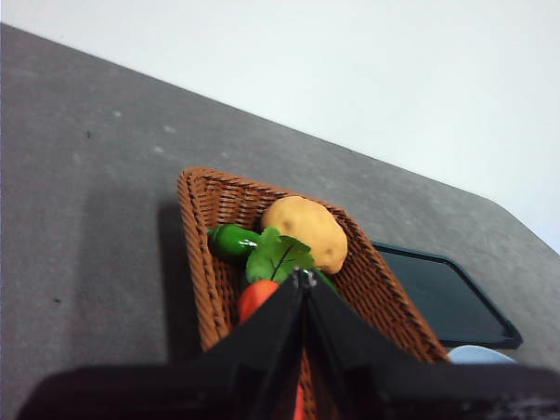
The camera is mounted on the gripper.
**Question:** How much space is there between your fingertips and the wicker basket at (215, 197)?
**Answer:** 275 mm.

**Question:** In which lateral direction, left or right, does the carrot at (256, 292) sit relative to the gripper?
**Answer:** Left.

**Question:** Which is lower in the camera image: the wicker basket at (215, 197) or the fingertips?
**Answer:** The fingertips.

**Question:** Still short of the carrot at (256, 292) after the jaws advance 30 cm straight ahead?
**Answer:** No.

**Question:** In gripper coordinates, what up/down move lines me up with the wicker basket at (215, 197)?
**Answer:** Down by 66 mm.

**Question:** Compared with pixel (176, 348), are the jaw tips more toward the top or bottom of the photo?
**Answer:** Top.

